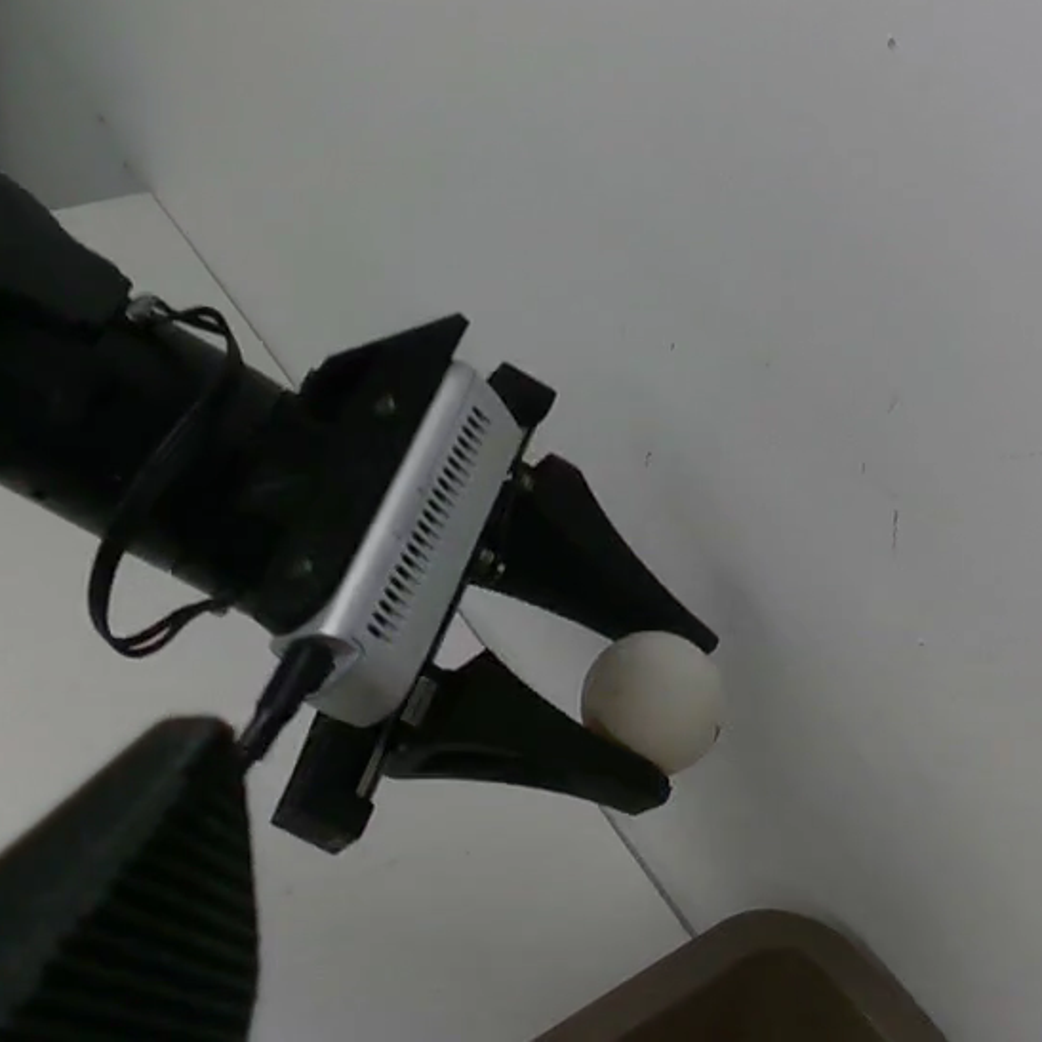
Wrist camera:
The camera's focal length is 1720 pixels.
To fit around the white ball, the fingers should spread 0.04 metres.
